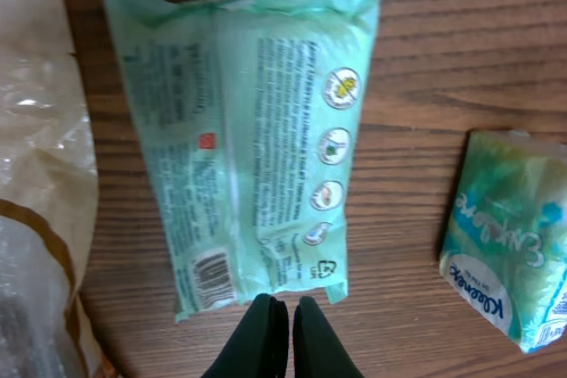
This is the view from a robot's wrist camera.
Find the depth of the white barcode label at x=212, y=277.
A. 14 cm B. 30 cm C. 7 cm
A
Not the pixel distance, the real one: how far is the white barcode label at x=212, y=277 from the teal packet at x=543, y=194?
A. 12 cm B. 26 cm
A
